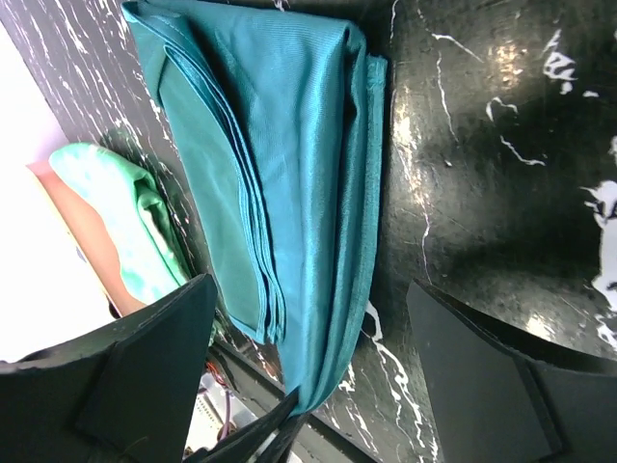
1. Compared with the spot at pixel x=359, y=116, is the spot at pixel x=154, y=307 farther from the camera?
No
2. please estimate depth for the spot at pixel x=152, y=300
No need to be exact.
I'd say 59 centimetres.
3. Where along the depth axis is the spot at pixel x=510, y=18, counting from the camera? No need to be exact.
It's roughly 9 centimetres from the lens.
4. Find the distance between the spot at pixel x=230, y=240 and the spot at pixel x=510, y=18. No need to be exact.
approx 23 centimetres
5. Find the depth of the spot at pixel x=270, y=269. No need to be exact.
It's about 25 centimetres away.
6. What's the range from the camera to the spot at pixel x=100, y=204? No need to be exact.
Looks like 54 centimetres.
